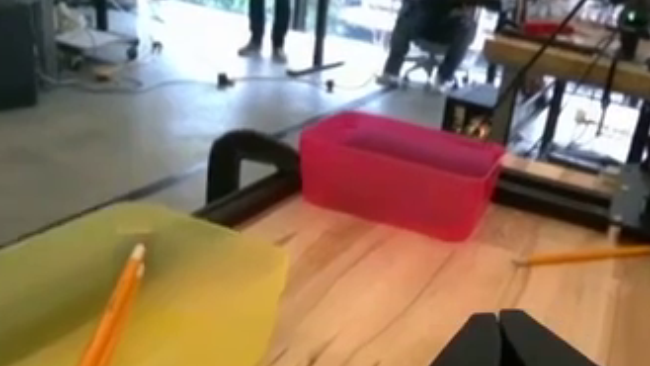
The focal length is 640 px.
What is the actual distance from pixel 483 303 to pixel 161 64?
420.6cm

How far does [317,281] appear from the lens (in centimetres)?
49.6

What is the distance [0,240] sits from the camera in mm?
2204

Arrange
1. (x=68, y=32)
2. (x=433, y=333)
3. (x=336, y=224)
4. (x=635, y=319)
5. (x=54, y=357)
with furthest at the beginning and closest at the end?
1. (x=68, y=32)
2. (x=336, y=224)
3. (x=635, y=319)
4. (x=433, y=333)
5. (x=54, y=357)

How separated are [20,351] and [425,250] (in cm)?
31.6

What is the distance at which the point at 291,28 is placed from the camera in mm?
4533

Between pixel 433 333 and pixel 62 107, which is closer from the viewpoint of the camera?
pixel 433 333

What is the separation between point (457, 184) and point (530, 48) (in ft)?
4.69

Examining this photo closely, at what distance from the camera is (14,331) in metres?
0.38

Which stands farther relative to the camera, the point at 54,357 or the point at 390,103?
the point at 390,103

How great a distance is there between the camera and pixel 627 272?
552 mm

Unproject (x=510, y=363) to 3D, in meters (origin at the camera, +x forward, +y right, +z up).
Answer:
(0.082, 0.025, -0.024)

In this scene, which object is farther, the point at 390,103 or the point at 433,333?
the point at 390,103

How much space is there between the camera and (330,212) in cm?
61.7

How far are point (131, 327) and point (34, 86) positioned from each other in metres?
3.27

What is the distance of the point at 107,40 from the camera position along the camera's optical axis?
4130 millimetres

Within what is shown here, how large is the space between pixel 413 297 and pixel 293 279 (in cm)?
9.3

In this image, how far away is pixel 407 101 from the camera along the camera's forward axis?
368.6cm

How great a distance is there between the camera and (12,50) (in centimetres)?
326.3

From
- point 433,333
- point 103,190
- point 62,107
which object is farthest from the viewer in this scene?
point 62,107

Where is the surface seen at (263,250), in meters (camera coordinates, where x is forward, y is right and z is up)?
(0.400, -0.035, -0.041)

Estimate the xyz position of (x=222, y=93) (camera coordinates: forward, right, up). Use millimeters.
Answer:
(4022, -586, 522)

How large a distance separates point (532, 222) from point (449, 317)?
22.5 cm
